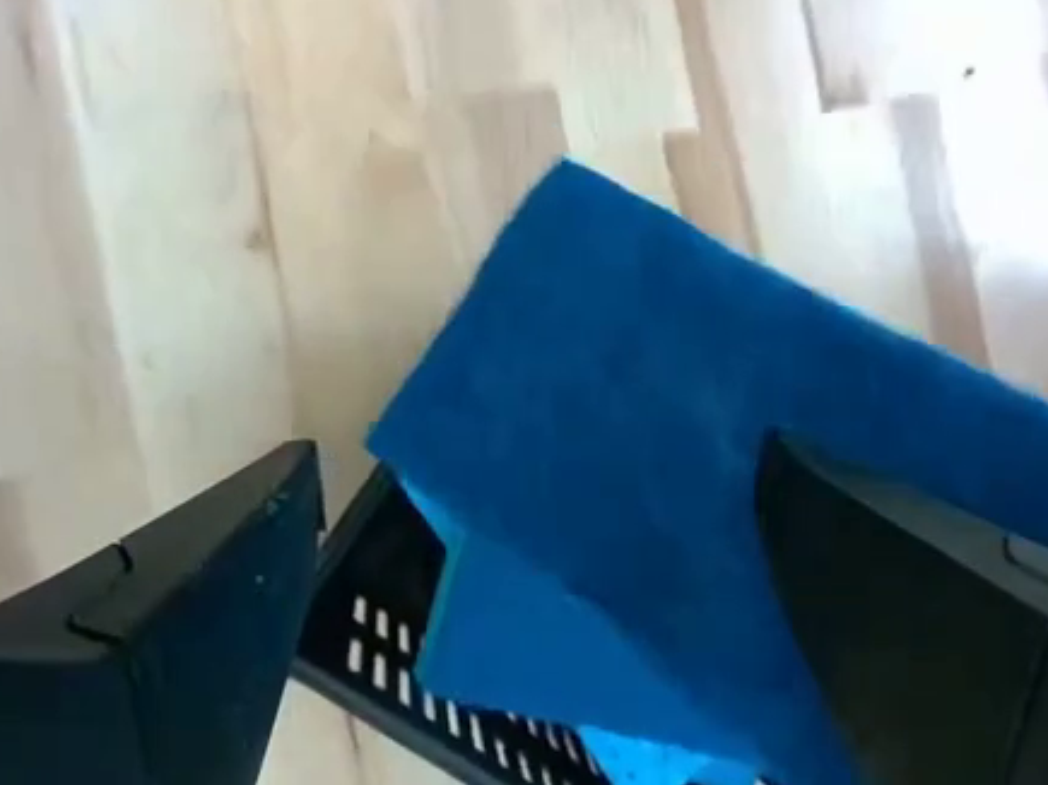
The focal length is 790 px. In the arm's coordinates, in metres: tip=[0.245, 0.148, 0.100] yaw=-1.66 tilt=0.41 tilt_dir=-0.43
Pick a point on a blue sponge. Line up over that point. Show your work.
Blue sponge: pixel (740, 475)
Spot straight below the gripper: (558, 488)
Error right in the picture ~ 0.022 m
Error up in the picture ~ 0.003 m
Picture right, in the arm's axes = (cos(yaw), sin(yaw)) = (cos(-1.66), sin(-1.66)) = (-0.089, -0.996)
Picture up, in the arm's axes = (-sin(yaw), cos(yaw)) = (0.996, -0.089)
Move = error right * picture right + error up * picture up = 0.022 * (-0.089, -0.996) + 0.003 * (0.996, -0.089) = (0.001, -0.022) m
New position = tip + move = (0.245, 0.148) + (0.001, -0.022) = (0.246, 0.126) m
Length of the move = sqrt(0.001**2 + (-0.022)**2) = 0.022 m
Lined up to begin with (within 0.02 m)? 0.022 >= 0.02, so no
